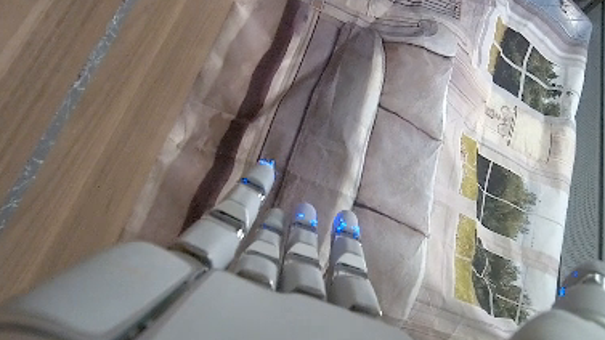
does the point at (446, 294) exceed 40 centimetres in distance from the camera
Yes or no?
yes
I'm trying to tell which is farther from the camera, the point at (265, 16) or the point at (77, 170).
the point at (265, 16)
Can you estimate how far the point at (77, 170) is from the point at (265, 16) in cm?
46.7 centimetres
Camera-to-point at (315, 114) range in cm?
62.7 centimetres
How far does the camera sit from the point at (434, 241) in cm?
58.1 centimetres
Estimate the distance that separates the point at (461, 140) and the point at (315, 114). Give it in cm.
31.8 centimetres
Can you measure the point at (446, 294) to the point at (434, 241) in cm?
8.4 centimetres
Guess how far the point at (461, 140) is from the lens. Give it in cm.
71.3 centimetres
